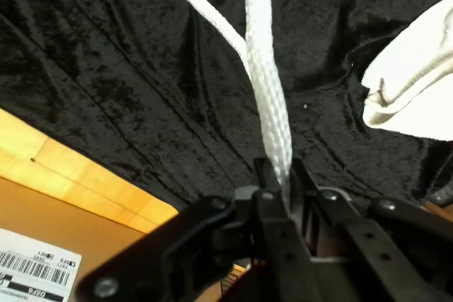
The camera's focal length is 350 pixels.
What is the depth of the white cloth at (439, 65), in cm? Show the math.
Actual size ≈ 15.4 cm
Edge pixels: (439, 2), (439, 139)
Apparent size = 139 − 2 = 137 px
Distance = focal length × actual size ÷ apparent size = 350 × 15.4 ÷ 137 = 39.3 cm
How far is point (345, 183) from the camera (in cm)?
48.2
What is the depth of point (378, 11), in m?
0.379
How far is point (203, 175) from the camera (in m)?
0.462
